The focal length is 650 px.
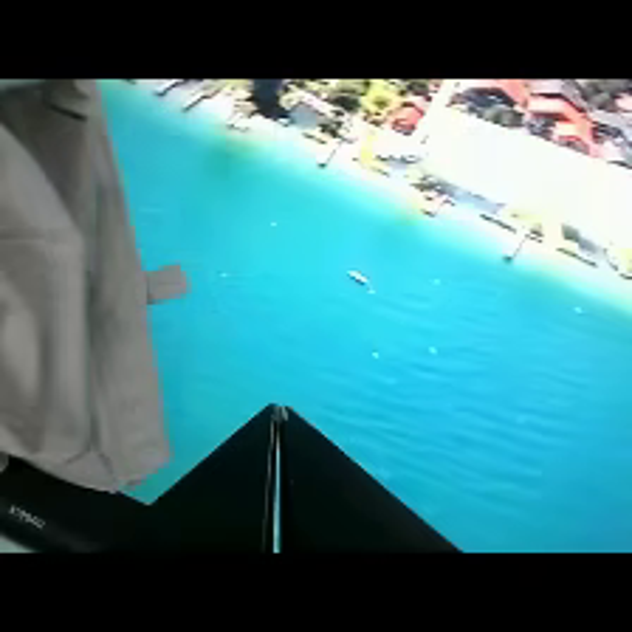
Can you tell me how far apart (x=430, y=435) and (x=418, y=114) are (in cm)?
21.2

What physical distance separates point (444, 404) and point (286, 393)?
103 millimetres

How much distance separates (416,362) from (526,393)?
0.229 ft

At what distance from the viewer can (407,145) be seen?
1.410 feet

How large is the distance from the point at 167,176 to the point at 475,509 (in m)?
0.306

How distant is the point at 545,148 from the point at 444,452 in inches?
8.04

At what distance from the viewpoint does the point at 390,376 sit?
42.2 cm

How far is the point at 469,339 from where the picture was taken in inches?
16.30

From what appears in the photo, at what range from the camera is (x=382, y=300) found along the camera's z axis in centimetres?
42.6

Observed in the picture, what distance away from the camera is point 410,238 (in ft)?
1.395

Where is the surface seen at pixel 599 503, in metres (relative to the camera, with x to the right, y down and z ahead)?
(0.197, 0.093, 0.393)

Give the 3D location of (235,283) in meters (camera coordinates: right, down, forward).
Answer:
(-0.027, -0.046, 0.446)

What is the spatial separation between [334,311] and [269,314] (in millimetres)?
44

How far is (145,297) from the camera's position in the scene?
1.489 ft

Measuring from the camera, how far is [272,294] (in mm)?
440

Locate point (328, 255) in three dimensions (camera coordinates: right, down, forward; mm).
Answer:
(37, -64, 435)

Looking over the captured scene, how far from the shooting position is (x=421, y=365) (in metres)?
0.418

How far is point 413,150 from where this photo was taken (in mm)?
429
